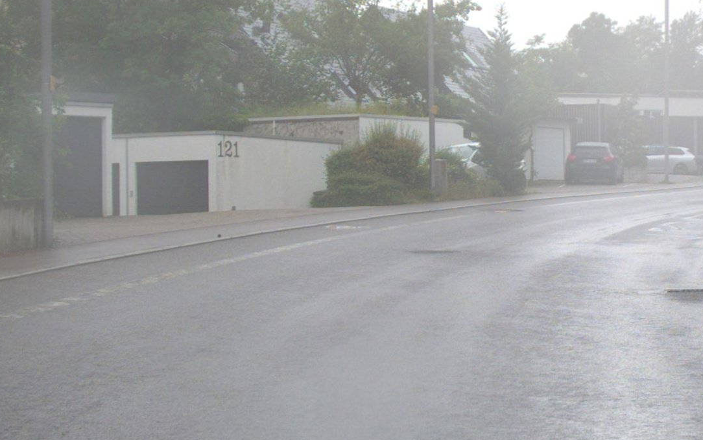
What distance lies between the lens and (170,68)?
6573 cm

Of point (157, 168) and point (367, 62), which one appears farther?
point (367, 62)

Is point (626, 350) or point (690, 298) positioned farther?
point (690, 298)

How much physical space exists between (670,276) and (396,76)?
1853 inches

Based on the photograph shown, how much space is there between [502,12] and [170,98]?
13596 millimetres

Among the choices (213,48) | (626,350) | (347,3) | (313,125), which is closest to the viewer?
(626,350)

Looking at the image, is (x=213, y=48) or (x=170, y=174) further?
(x=213, y=48)

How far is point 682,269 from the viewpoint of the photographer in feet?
90.9

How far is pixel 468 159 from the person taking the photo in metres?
58.5

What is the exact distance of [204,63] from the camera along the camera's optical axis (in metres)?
66.4

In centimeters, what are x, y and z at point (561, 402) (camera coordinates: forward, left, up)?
(1385, -131, -113)

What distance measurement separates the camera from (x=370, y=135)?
6281 centimetres

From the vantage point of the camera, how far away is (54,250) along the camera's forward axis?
29719 mm

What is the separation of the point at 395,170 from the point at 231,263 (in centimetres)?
2662

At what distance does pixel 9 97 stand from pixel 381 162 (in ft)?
78.7

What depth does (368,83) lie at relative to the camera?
247 feet

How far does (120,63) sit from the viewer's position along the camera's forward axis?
2716 inches

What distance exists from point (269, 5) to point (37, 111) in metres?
38.5

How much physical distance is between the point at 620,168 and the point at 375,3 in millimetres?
10293

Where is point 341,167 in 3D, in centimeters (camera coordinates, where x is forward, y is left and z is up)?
(6210, 28, 145)

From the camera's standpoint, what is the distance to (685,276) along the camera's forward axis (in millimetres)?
26253

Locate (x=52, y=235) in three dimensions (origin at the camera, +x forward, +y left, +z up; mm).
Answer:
(29859, 3980, -204)

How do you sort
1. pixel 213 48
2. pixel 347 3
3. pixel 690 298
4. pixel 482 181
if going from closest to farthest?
1. pixel 690 298
2. pixel 482 181
3. pixel 213 48
4. pixel 347 3
